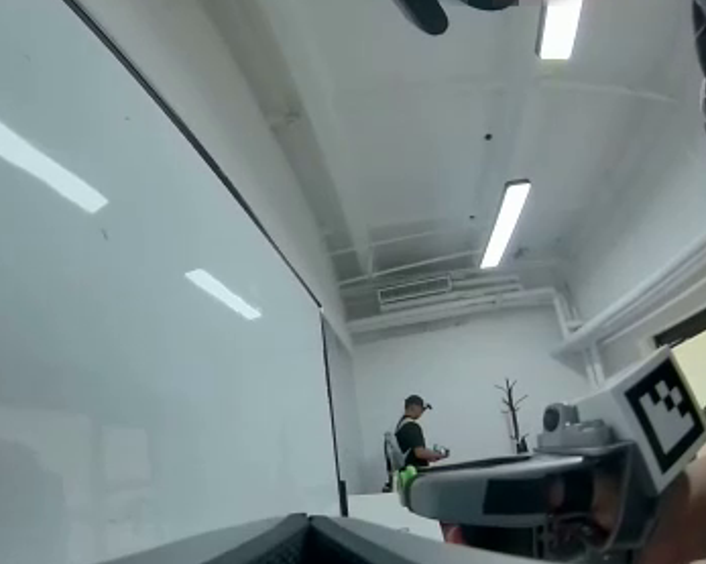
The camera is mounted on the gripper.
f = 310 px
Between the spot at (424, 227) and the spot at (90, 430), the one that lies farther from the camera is the spot at (424, 227).
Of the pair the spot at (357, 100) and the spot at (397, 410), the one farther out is the spot at (397, 410).
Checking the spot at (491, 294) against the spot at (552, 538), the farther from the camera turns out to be the spot at (491, 294).
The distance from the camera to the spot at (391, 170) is 9.7 ft.
